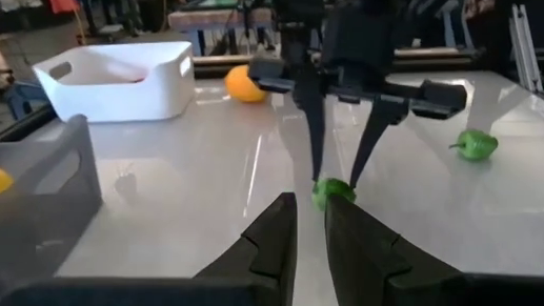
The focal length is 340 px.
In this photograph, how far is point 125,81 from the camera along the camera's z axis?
0.582 metres

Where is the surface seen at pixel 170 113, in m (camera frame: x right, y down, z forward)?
(-0.142, -0.056, 0.482)

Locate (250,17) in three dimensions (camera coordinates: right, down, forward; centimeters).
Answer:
(-9.7, -62.3, 156.2)

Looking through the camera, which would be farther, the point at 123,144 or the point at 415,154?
the point at 123,144

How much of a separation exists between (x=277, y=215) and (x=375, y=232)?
2.4cm

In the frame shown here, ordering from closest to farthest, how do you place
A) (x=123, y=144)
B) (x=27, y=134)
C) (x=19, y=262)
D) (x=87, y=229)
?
(x=19, y=262)
(x=87, y=229)
(x=123, y=144)
(x=27, y=134)

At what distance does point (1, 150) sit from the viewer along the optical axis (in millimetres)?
317

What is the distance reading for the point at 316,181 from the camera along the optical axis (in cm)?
30.3

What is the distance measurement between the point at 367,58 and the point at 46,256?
0.267 metres

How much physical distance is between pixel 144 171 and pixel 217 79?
1.019 ft

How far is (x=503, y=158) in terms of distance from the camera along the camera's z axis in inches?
13.69

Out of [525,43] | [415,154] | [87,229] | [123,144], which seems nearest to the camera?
[87,229]

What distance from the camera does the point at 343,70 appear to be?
25.9 centimetres

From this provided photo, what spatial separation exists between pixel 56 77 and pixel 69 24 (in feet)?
16.978

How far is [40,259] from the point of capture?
0.783 feet

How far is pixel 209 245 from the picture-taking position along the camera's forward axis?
266mm

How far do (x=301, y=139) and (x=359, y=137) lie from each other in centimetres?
6.9

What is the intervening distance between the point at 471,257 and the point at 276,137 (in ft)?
0.808

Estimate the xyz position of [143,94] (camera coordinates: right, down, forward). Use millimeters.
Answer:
(-168, -77, 451)

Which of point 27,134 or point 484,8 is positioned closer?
point 27,134

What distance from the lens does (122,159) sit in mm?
395

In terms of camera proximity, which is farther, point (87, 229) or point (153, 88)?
point (153, 88)

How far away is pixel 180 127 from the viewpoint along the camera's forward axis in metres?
0.461
